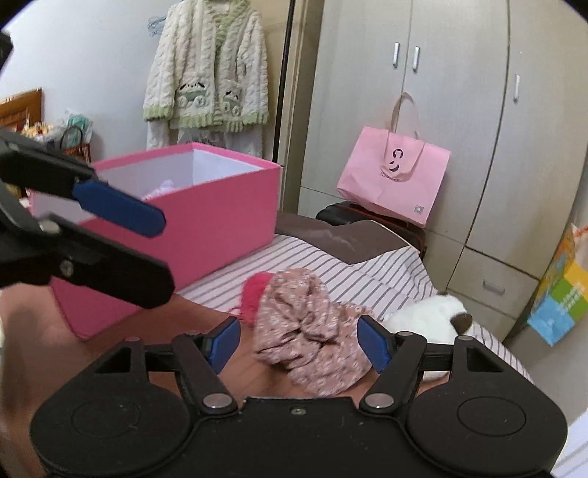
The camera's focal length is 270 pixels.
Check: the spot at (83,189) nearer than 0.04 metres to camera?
nope
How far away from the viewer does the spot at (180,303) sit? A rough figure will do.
0.26 metres
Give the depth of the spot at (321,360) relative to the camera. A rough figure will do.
0.19 metres
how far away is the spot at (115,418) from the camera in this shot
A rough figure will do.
0.04 metres
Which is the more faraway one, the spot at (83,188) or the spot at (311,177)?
the spot at (311,177)
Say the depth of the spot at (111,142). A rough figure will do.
1.20 metres
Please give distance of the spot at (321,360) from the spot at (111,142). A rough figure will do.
1.66 metres
